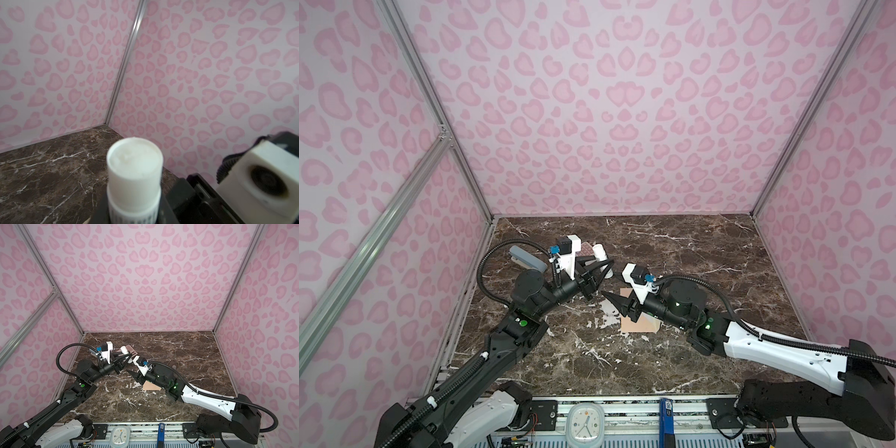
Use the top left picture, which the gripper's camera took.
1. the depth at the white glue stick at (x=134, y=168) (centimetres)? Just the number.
5.1
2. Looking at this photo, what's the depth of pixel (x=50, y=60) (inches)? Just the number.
18.2
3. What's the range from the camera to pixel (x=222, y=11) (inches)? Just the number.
26.0
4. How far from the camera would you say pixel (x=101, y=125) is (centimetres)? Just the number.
84.7
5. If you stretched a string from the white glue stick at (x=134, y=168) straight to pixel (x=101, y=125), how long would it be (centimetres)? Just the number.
86.1
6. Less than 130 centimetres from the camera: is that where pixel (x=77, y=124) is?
Yes
